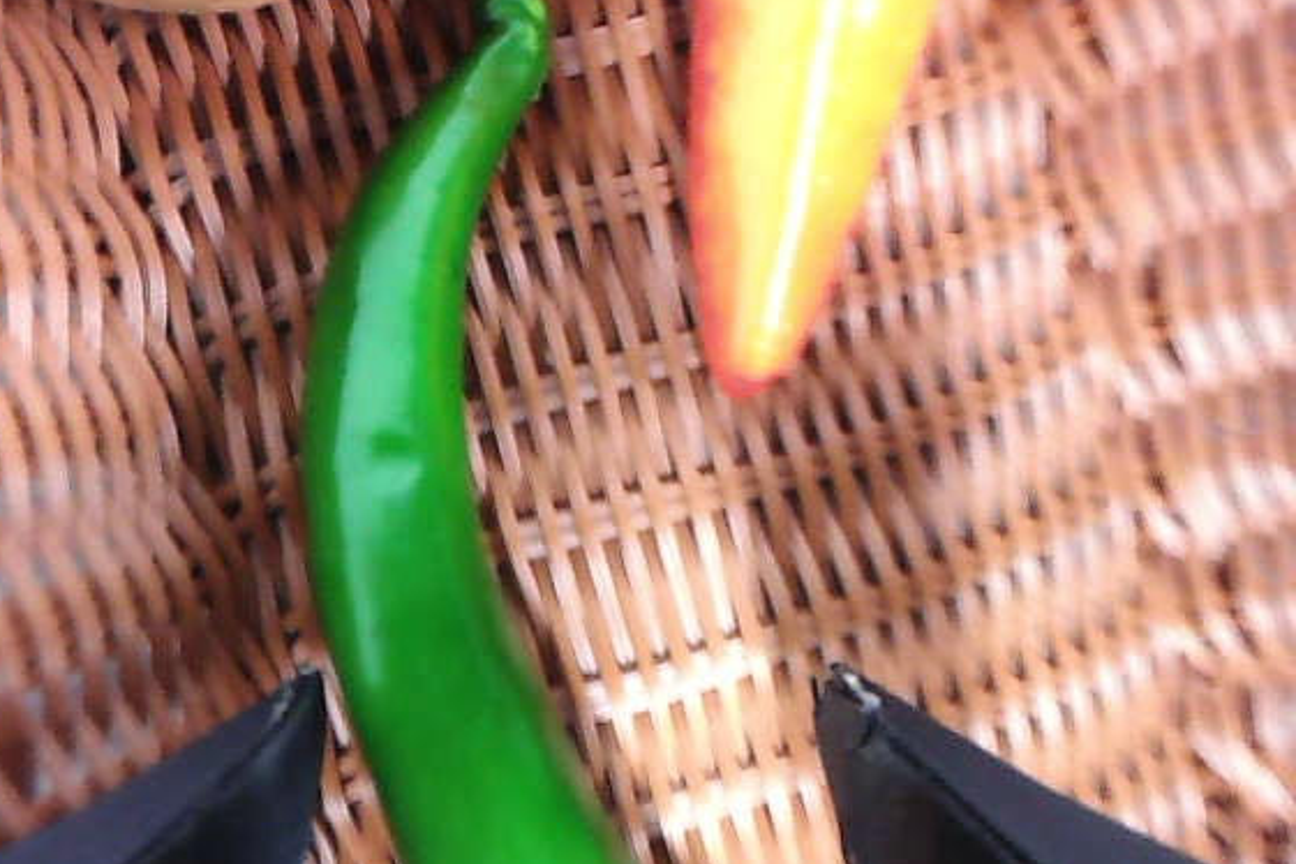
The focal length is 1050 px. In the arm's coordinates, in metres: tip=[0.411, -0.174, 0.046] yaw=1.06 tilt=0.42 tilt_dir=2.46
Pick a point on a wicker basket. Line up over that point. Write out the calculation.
Wicker basket: pixel (1017, 398)
Spot straight below the gripper: (571, 699)
Offset right in the picture: about 0.073 m
Offset up in the picture: about 0.043 m
Picture right, in the arm's axes = (cos(yaw), sin(yaw)) = (cos(1.06), sin(1.06)) = (0.489, 0.872)
Picture up, in the arm's axes = (-sin(yaw), cos(yaw)) = (-0.872, 0.489)
Move = offset right * picture right + offset up * picture up = 0.073 * (0.489, 0.872) + 0.043 * (-0.872, 0.489) = (-0.002, 0.085) m
Goal = tip + move = (0.411, -0.174) + (-0.002, 0.085) = (0.409, -0.089) m
Length of the move = sqrt((-0.002)^2 + 0.085^2) = 0.085 m
Lined up already (within 0.02 m)? 0.085 >= 0.02, so no
